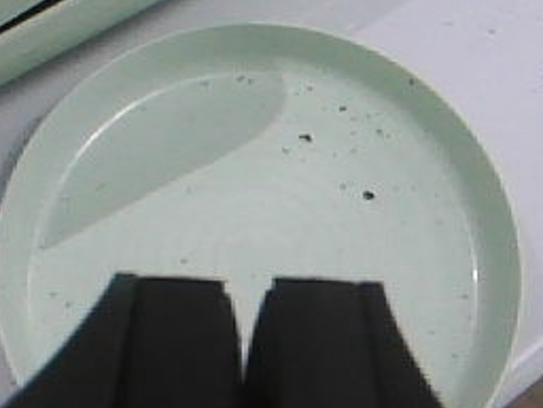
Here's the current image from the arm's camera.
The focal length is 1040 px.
Measure how far pixel (162, 69) and pixel (236, 379) are from each other. (Unit: centimetres) 31
Pixel (198, 111) is how far from pixel (266, 62), in centimetres? 3
Which sits in front relative to the camera, pixel (136, 392) or pixel (198, 111)? pixel (136, 392)
Estimate the distance from the camera to pixel (236, 379). (Unit: centimetres) 10
Does pixel (266, 62) lie beyond 30cm of the camera? True or false? True
